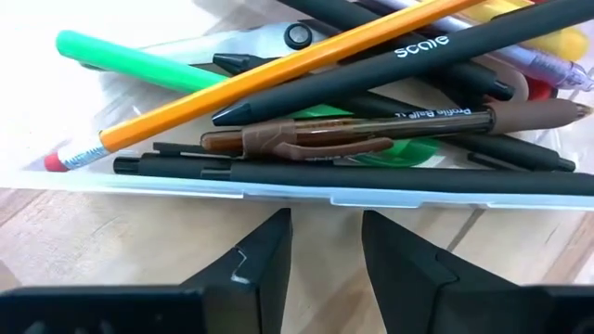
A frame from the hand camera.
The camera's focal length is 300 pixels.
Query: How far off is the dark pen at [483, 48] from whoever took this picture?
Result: 8.6 cm
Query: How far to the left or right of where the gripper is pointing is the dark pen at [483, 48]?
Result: right by 4.3 cm
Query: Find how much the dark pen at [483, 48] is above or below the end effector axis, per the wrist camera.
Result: up by 5.9 cm
